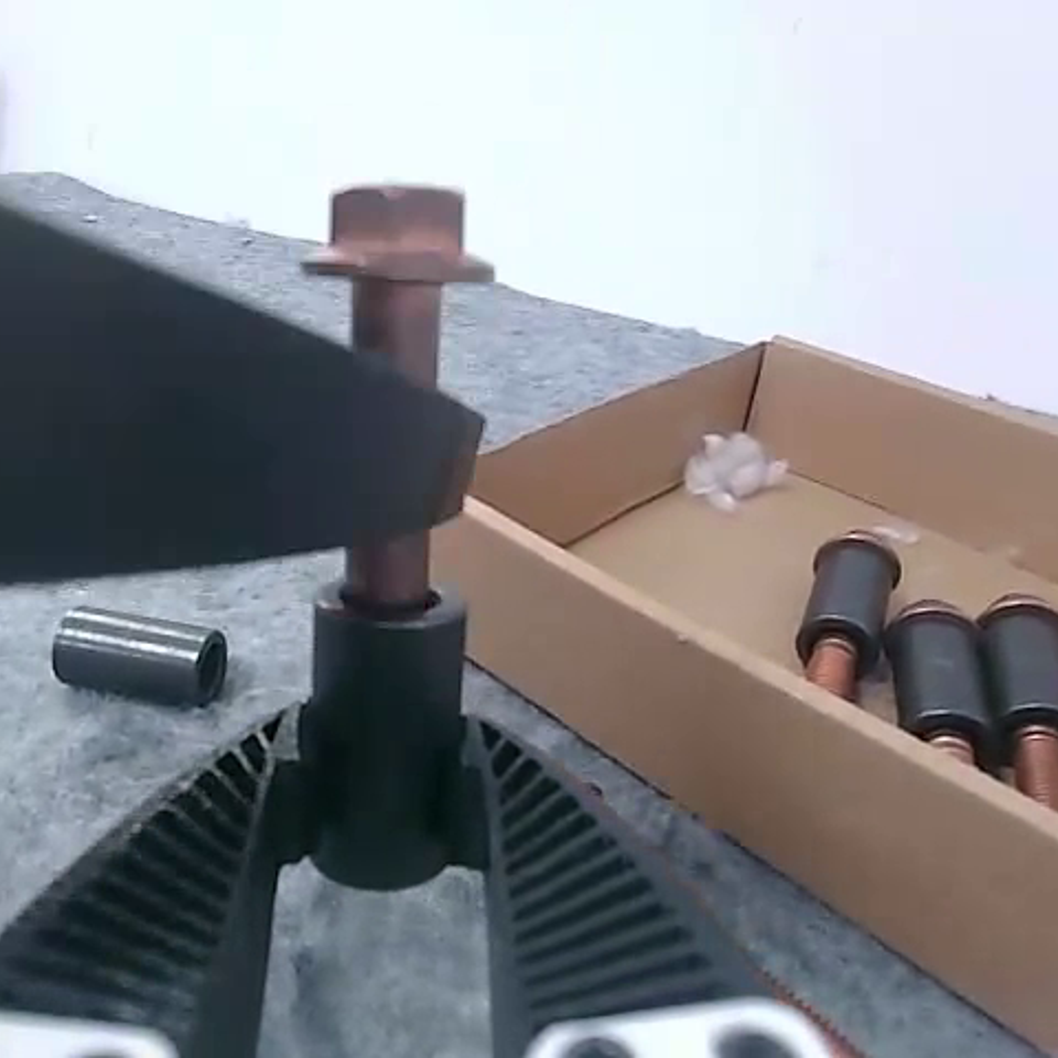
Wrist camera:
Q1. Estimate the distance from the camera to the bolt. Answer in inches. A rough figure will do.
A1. Seen from the camera, the bolt lies at a depth of 4 in.

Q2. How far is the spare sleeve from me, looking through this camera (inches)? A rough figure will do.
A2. The spare sleeve lies at roughly 8 in from the camera.

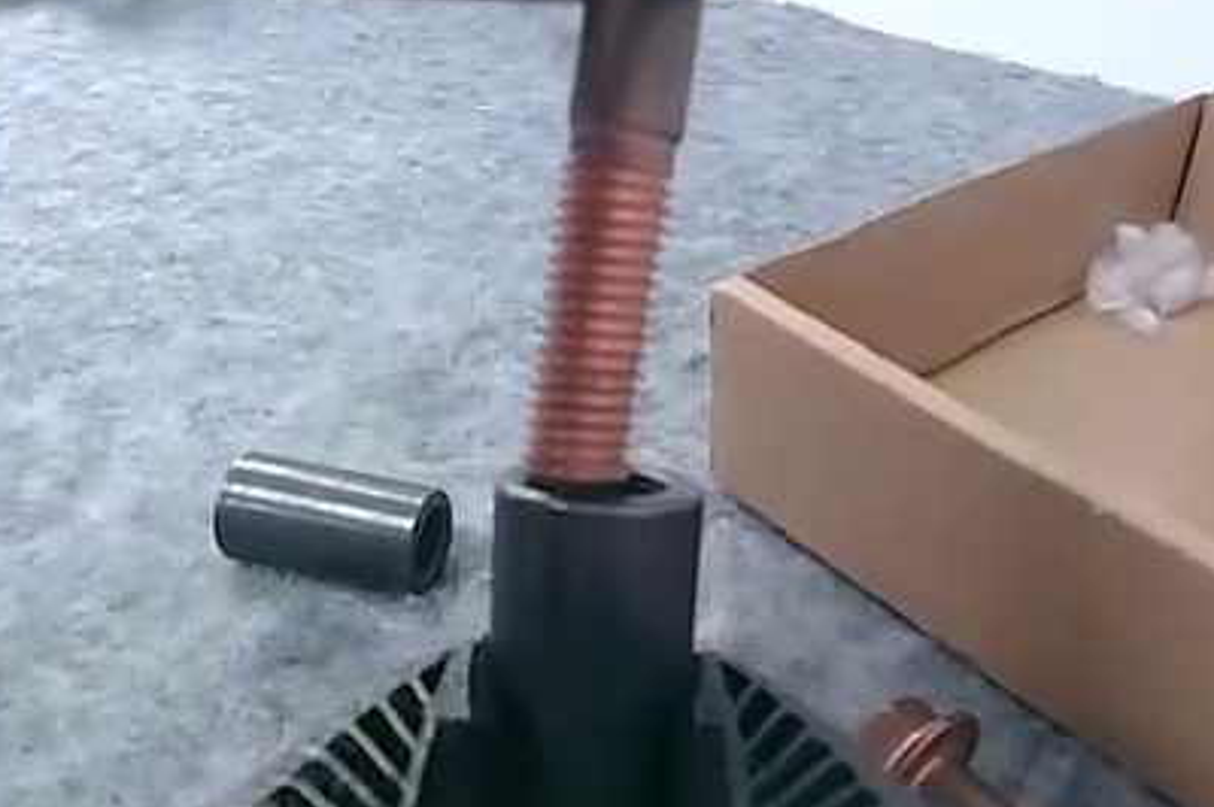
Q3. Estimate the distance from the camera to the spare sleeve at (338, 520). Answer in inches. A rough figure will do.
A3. Seen from the camera, the spare sleeve at (338, 520) lies at a depth of 8 in.

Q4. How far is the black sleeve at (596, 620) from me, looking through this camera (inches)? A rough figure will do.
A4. The black sleeve at (596, 620) lies at roughly 4 in from the camera.

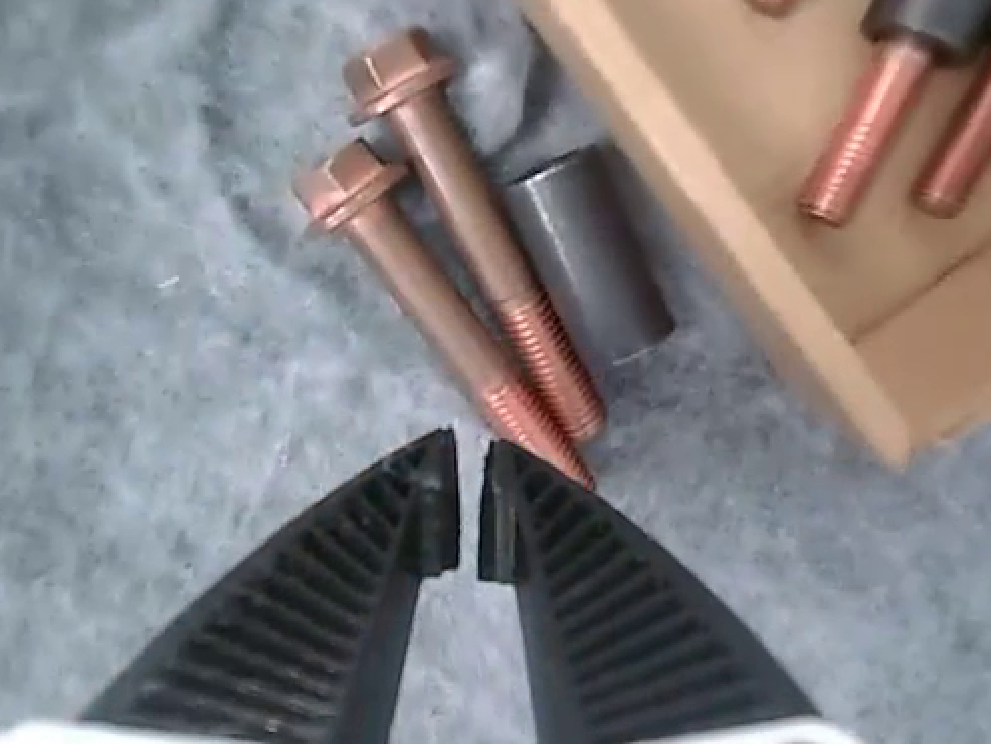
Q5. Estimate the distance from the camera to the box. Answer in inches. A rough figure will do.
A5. Seen from the camera, the box lies at a depth of 5 in.

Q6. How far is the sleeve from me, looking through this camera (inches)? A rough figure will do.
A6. The sleeve lies at roughly 6 in from the camera.

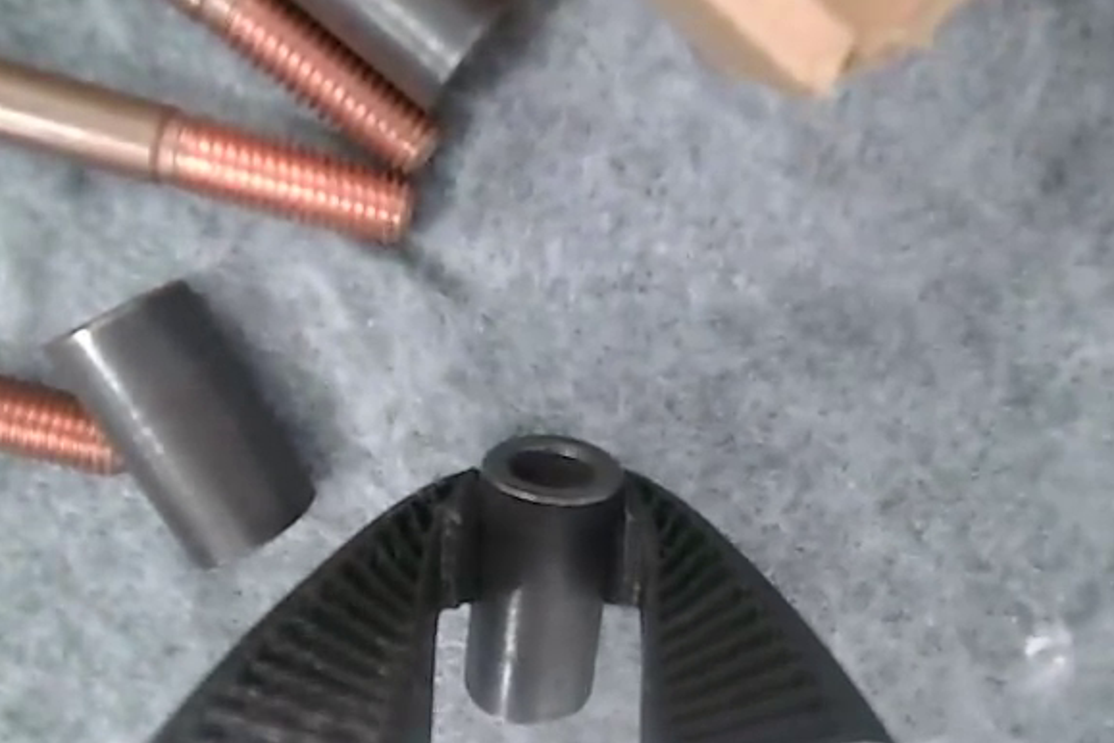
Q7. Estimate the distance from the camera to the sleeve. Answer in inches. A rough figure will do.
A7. Seen from the camera, the sleeve lies at a depth of 4 in.

